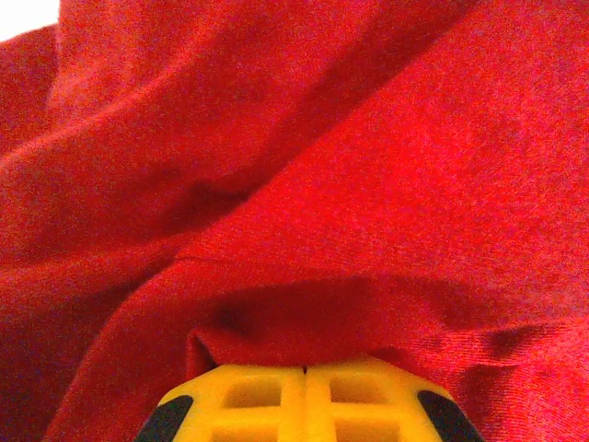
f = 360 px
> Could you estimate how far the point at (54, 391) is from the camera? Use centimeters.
About 10.0 centimeters.
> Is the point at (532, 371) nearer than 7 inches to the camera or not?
Yes.
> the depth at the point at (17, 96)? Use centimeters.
About 11.5 centimeters.
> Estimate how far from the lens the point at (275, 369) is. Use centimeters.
About 7.2 centimeters.
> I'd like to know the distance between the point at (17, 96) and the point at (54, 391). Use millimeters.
About 93 millimeters.
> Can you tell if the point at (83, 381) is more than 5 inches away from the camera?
No.
